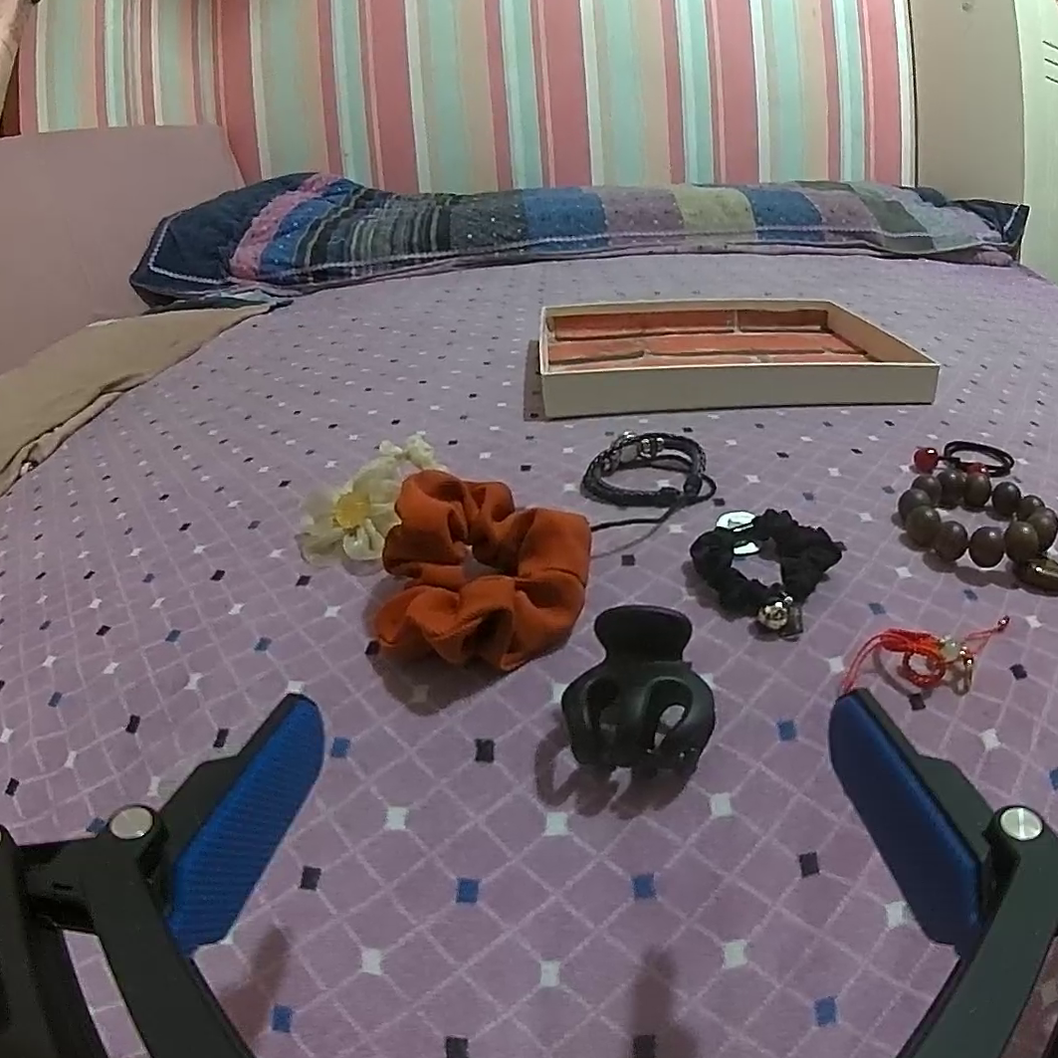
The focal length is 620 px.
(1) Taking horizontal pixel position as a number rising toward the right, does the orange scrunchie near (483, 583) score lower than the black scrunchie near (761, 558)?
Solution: yes
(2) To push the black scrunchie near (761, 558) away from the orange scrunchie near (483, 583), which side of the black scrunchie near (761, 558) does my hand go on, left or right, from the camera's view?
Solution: left
